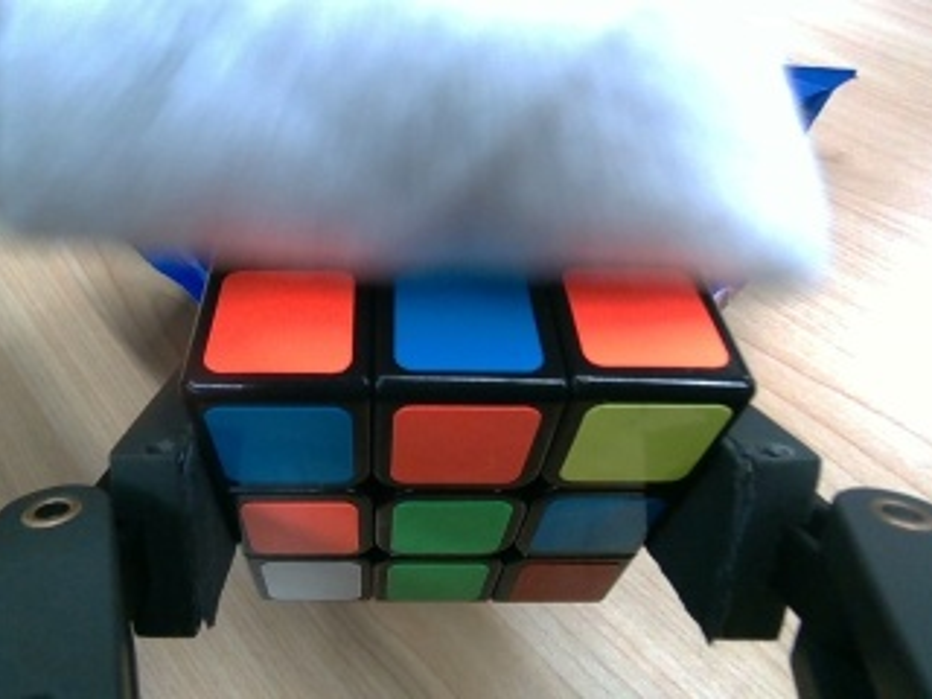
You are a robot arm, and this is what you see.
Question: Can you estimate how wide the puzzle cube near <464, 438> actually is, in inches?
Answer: 2.2 inches

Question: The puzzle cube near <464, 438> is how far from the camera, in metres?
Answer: 0.070 metres

